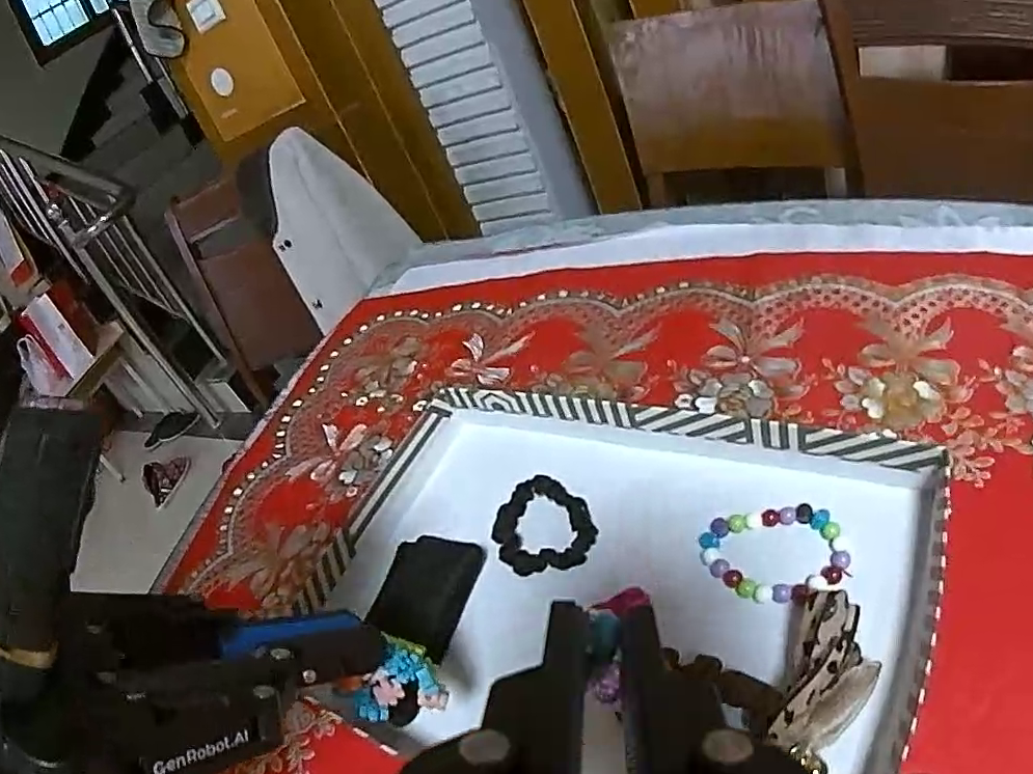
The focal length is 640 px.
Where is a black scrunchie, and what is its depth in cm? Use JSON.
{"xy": [506, 528], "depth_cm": 37.2}
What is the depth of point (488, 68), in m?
0.972
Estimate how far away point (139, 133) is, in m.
2.579
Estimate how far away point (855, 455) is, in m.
0.317
